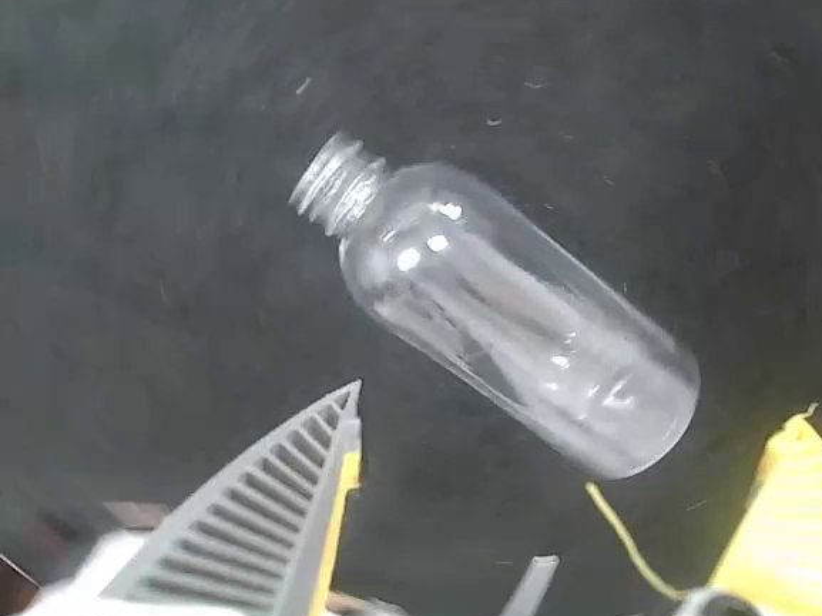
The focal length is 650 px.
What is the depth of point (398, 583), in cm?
23.8
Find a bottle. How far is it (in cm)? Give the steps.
Pixel: (442, 260)
Edge pixels: (309, 165), (683, 432)
Apparent size = sqrt((683 - 309)**2 + (432 - 165)**2) = 460 px
True size ~ 13.8 cm
Depth = focal length * true size / apparent size = 650 * 13.8 / 460 = 19.5 cm
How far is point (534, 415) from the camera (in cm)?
20.2
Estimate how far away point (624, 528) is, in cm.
22.7
